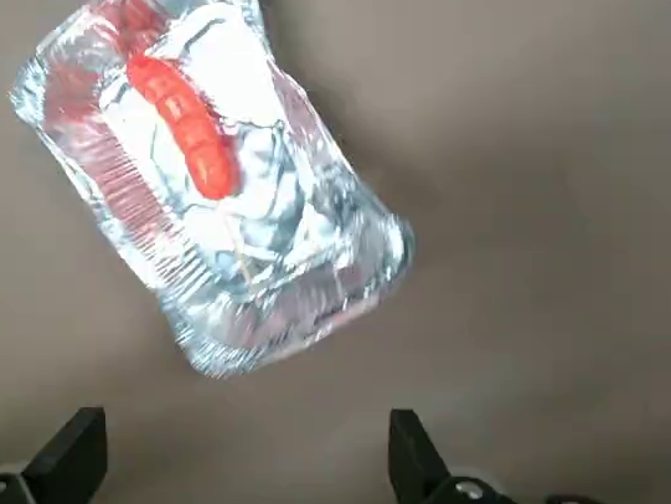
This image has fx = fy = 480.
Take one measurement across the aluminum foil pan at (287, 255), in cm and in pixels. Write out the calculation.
Actual size ≈ 14.5 cm
Edges: (108, 238), (309, 101)
Size in pixels = sqrt((309 - 108)^2 + (238 - 101)^2) = 243 px
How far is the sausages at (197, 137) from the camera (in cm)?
28.7
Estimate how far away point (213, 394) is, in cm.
38.3
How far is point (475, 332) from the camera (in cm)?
33.9
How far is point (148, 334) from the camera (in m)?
0.37
